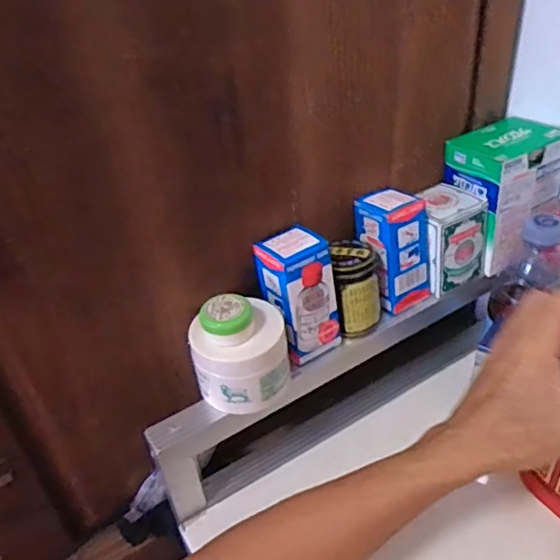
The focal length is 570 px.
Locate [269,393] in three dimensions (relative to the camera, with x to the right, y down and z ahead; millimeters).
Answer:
(-8, 82, 413)

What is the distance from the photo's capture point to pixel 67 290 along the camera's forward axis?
1.233 ft

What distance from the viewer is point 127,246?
0.38 m

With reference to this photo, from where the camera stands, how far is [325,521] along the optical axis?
33.3 cm

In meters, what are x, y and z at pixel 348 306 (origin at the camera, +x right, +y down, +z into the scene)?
(0.055, 0.021, 0.458)

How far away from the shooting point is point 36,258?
36.1 cm

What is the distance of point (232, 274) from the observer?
17.01 inches

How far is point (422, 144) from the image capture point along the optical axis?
1.609 feet

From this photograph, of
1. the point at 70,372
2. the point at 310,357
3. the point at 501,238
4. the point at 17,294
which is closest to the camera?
the point at 17,294

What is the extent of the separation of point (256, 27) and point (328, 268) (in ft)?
0.57

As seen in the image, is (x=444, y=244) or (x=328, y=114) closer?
(x=328, y=114)

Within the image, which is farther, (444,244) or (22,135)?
(444,244)

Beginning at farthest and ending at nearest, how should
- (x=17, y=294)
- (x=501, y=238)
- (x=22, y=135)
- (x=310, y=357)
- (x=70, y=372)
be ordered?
(x=501, y=238) > (x=310, y=357) > (x=70, y=372) > (x=17, y=294) > (x=22, y=135)

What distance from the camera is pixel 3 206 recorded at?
1.121 feet

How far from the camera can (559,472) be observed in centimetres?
41.7

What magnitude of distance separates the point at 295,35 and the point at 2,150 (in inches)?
7.64

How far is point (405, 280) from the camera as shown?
480mm

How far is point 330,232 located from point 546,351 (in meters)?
0.20

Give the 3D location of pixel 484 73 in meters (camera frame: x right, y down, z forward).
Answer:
(0.178, -0.179, 0.494)

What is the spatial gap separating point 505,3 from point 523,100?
0.09 metres

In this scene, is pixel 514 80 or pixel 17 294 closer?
pixel 17 294

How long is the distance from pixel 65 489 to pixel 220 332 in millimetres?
192

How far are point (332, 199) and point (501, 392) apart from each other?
0.20 m
